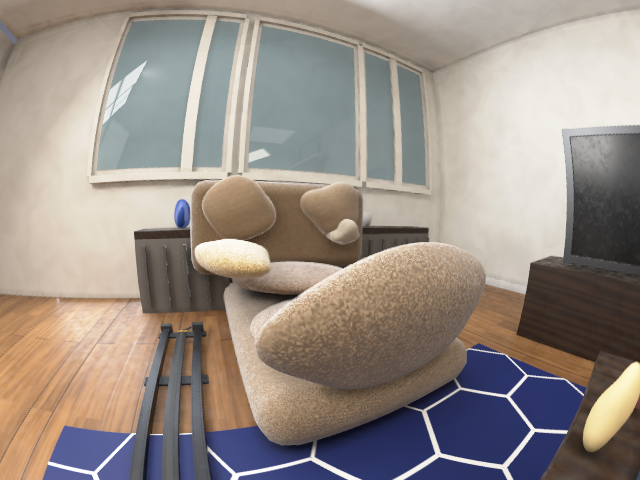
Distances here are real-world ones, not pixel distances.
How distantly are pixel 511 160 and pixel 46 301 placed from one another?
472.2 cm

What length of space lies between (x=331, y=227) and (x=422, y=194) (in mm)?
1689

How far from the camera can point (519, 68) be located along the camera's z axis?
170.9cm

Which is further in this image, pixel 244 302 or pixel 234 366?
pixel 244 302

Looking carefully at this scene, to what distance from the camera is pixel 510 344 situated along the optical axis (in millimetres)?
1132

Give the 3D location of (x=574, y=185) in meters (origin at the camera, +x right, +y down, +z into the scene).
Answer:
(1.481, -0.317, 0.926)

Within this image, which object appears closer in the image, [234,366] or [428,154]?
[234,366]

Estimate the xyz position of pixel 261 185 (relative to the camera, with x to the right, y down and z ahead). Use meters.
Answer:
(-0.402, -0.375, 1.692)

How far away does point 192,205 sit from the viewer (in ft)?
5.019

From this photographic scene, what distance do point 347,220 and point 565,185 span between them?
2137 millimetres

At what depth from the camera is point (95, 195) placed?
152.8 cm

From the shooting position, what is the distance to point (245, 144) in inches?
80.19

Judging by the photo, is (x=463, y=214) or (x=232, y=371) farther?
(x=463, y=214)

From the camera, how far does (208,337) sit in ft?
4.309

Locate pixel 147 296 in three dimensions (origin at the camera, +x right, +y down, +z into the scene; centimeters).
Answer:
(-121.0, 39.6, 147.3)

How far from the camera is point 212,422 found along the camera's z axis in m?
0.679

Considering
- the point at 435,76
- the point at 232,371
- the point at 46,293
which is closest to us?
the point at 232,371

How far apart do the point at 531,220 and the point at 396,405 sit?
7.719ft

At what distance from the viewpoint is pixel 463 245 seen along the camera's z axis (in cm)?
277.0

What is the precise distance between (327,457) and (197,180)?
6.712 feet

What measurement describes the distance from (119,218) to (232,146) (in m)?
1.150

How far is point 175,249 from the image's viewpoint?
5.153 ft

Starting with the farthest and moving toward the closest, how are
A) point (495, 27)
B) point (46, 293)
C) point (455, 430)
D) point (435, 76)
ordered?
point (435, 76) > point (495, 27) > point (46, 293) > point (455, 430)
